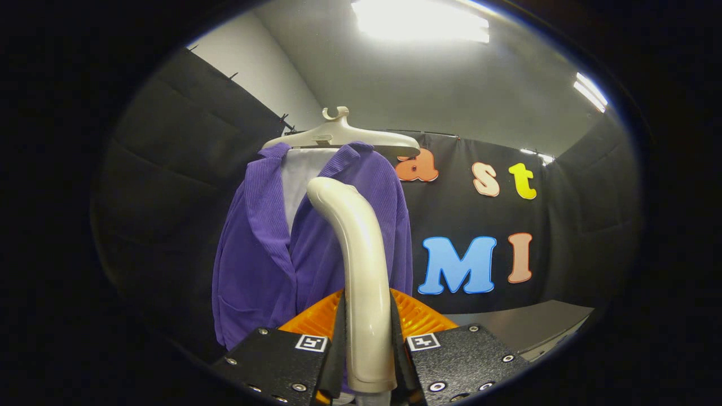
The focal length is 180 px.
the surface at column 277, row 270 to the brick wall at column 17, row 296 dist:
not in this picture
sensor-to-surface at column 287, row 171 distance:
0.324 m
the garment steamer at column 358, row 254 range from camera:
0.129 m
